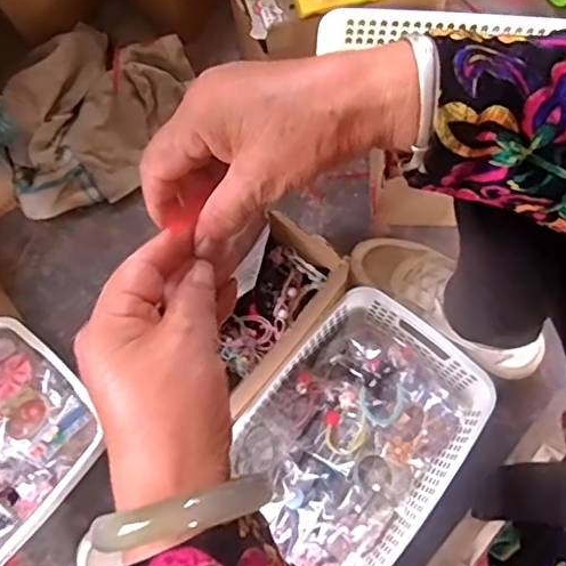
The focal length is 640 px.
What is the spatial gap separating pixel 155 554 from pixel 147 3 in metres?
0.787

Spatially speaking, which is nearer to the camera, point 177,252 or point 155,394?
point 155,394

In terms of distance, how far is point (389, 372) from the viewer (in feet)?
2.358

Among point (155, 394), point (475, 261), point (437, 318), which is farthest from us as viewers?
point (437, 318)

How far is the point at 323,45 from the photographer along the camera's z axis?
0.667 meters

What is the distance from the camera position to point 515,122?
27.4 cm

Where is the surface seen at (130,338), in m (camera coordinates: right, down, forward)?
(-0.064, 0.023, 0.272)

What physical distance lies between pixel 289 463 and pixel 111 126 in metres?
0.469

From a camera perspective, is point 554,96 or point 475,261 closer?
point 554,96

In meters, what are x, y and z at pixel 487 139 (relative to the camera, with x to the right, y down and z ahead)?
(0.090, -0.063, 0.278)

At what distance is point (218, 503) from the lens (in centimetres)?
25.8

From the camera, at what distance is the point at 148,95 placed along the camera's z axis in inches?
32.41

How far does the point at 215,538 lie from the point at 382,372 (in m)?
0.473

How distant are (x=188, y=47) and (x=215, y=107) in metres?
0.662

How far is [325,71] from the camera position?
0.900 ft

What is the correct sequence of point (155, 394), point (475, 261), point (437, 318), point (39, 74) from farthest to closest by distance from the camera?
point (39, 74), point (437, 318), point (475, 261), point (155, 394)

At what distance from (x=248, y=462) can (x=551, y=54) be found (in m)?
0.542

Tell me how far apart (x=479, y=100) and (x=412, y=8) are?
0.434m

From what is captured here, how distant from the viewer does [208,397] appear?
26.3cm

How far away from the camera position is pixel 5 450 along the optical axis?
26.47 inches

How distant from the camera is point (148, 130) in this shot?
0.831 meters

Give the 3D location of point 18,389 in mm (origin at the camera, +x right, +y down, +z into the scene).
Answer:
(-281, 112, 694)

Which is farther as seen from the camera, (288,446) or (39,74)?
(39,74)
